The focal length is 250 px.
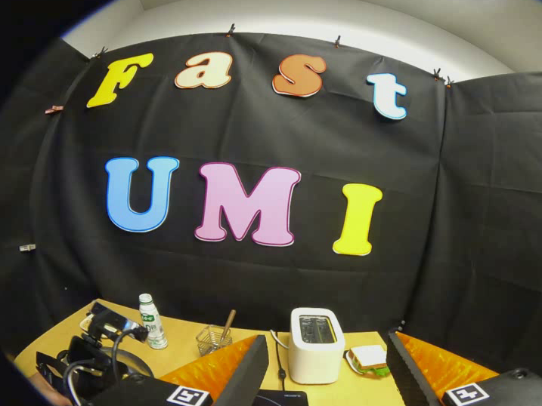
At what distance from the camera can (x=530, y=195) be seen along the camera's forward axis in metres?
0.486

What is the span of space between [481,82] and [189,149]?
145.0 centimetres

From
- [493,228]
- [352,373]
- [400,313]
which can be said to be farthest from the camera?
[400,313]

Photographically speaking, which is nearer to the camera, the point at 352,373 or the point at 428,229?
the point at 352,373

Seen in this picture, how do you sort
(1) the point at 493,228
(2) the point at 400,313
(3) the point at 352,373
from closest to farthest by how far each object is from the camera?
(3) the point at 352,373 → (1) the point at 493,228 → (2) the point at 400,313

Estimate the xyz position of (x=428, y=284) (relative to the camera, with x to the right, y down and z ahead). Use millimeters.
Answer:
(660, 391, 816)

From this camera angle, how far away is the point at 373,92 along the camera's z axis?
0.943 metres

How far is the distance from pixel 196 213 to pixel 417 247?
913mm

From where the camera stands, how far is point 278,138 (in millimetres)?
902

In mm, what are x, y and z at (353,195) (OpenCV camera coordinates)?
(311, -38, 887)

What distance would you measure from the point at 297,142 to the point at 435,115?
2.444ft

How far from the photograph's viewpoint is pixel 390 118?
0.927 m

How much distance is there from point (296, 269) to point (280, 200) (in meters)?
0.294

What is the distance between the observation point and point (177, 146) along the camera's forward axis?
88.6cm

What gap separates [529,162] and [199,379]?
1.096 m

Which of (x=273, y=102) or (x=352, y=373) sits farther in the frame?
(x=273, y=102)

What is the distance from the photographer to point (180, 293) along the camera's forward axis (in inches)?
34.13

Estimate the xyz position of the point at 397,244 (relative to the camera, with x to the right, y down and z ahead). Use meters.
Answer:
(0.512, 0.189, 0.875)

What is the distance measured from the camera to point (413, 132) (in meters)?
0.925

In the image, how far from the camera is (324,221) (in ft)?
2.878

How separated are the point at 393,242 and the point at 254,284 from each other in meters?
0.585

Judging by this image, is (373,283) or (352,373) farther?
(373,283)

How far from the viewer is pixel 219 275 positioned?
869mm
